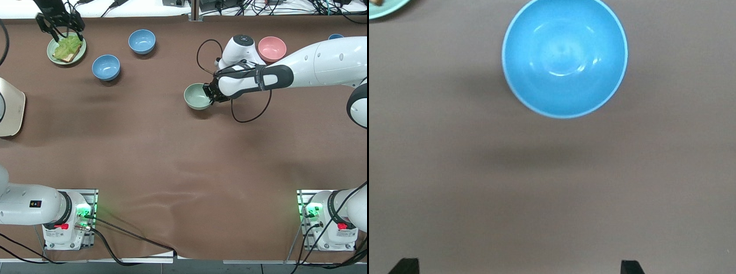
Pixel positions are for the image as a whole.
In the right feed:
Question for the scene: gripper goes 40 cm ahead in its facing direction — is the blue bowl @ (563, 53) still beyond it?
No

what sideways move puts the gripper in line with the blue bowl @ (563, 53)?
3.4 cm to the right

